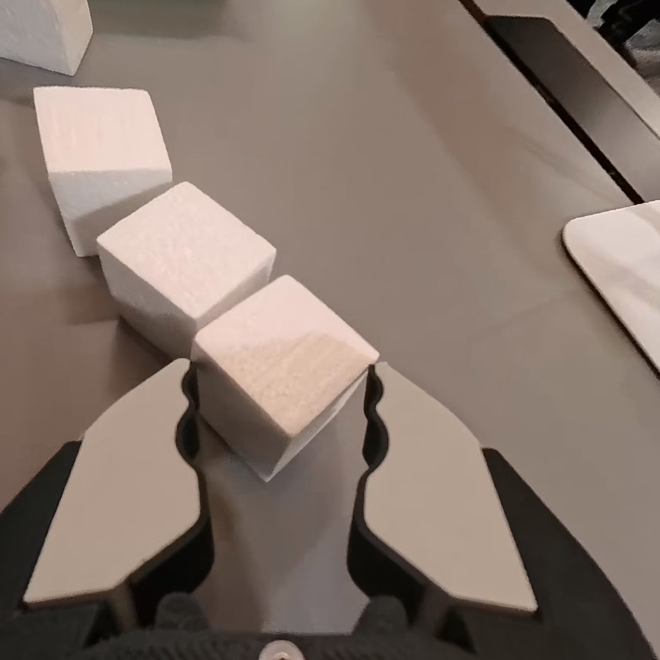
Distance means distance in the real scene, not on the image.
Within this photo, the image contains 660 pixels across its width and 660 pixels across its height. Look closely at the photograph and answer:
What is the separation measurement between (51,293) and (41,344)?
27 mm

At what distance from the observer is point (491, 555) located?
0.222 ft

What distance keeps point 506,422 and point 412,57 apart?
0.327 m

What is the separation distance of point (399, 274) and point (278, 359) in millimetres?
140

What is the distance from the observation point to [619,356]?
0.281m

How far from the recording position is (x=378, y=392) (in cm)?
12.0

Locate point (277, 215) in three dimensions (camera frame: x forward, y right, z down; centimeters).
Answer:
(25.0, -3.3, -6.5)

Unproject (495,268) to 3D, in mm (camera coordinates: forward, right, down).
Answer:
(287, 105, -36)

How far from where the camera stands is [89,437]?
8.4 centimetres

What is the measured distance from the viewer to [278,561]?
0.151 metres

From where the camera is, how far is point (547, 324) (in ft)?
0.905

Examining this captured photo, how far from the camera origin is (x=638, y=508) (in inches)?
8.80

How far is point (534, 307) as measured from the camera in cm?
28.0

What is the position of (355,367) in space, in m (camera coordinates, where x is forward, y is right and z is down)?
(0.143, 0.008, 0.015)

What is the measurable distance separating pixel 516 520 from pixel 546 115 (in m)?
0.432

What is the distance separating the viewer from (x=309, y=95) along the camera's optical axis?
0.320m

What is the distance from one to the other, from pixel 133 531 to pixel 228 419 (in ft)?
0.280
